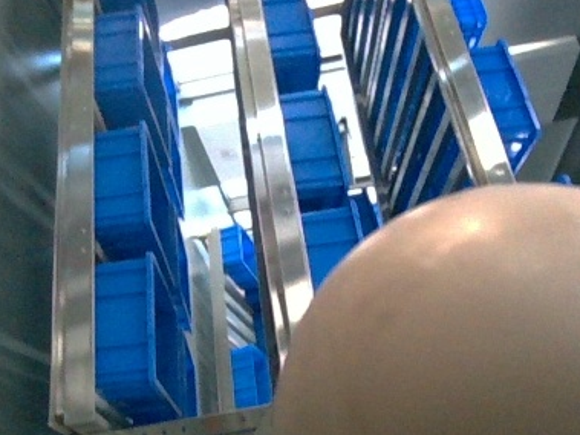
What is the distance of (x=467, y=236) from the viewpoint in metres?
0.070

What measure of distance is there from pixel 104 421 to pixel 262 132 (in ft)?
2.963

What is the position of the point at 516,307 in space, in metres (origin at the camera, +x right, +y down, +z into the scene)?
(0.023, 0.009, 0.063)

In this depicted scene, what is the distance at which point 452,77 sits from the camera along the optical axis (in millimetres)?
1759

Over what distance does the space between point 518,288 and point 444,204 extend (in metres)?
0.017

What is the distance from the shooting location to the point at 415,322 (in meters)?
0.065

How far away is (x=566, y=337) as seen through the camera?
0.060 m

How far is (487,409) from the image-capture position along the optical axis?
0.059m

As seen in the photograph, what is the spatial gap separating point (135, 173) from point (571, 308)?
1.826 m

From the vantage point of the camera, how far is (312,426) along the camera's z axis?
70mm

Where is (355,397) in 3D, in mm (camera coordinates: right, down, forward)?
(7, 20, 66)

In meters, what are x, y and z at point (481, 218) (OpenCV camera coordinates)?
(0.022, 0.000, 0.072)

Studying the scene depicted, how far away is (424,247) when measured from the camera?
0.235 feet

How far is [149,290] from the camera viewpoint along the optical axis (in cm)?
161.7

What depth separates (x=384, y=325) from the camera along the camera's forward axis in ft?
0.221

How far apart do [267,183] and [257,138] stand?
0.534ft
